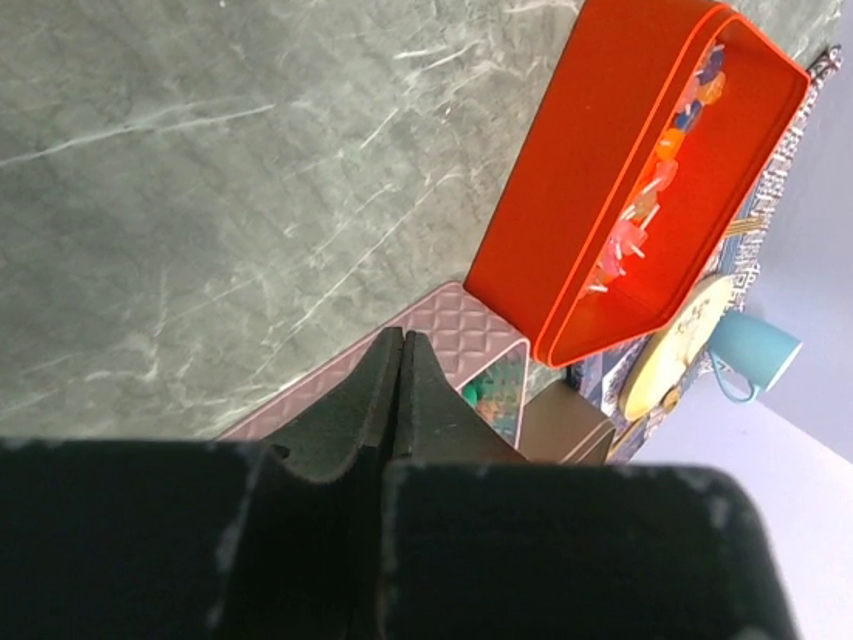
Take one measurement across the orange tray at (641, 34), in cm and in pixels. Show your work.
Real span ≈ 16.5 cm
Edges: (529, 339), (720, 4)
Span in pixels = √((720 − 529)² + (339 − 4)²) = 386 px
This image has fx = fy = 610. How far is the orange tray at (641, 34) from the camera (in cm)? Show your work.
Distance from the camera = focal length × real span ÷ span in pixels = 610 × 16.5 ÷ 386 = 26.1 cm
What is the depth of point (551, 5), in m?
0.25
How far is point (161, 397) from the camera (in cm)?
22.0
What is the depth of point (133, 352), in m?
0.20
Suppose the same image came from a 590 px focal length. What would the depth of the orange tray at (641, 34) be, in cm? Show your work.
Distance from the camera = focal length × real span ÷ span in pixels = 590 × 16.5 ÷ 386 = 25.2 cm
